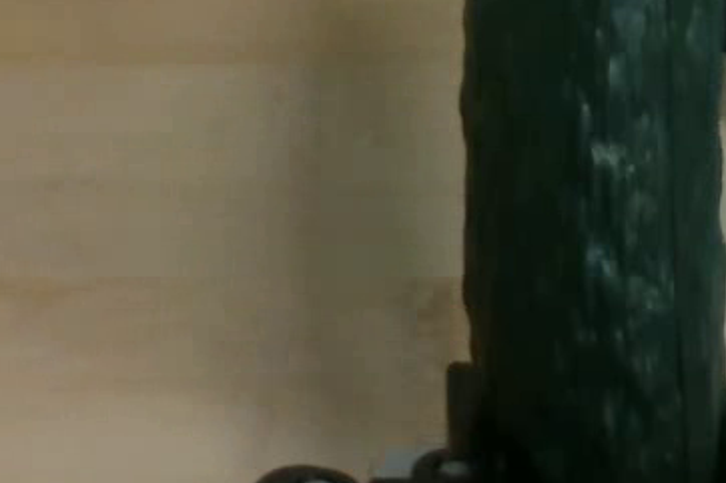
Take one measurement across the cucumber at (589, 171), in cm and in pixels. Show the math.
True size ≈ 3.0 cm
Edges: (467, 171), (720, 172)
Apparent size = sqrt((720 - 467)^2 + (172 - 171)^2) = 253 px
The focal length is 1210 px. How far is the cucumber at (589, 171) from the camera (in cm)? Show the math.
Distance = focal length * true size / apparent size = 1210 * 3.0 / 253 = 14.3 cm
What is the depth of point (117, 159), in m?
0.263
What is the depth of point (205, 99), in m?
0.266
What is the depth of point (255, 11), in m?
0.271
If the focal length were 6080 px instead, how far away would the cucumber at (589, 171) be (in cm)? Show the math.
Distance = focal length * true size / apparent size = 6080 * 3.0 / 253 = 72.1 cm
